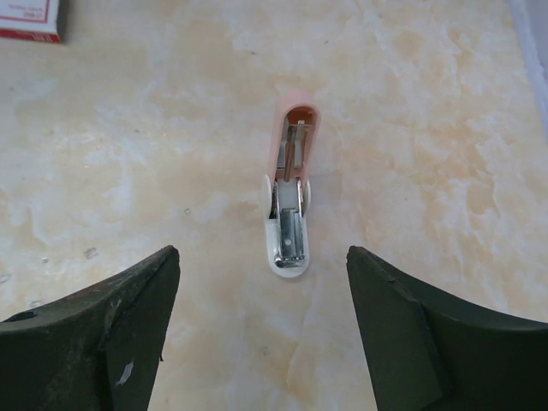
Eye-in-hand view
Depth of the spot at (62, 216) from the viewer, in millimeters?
203 millimeters
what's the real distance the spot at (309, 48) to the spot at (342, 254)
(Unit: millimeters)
160 millimeters
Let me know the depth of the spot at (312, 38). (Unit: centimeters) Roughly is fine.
26 centimeters
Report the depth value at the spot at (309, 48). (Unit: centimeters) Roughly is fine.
26 centimeters
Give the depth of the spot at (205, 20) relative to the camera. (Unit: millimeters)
248 millimeters
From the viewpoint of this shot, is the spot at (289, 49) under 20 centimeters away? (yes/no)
no
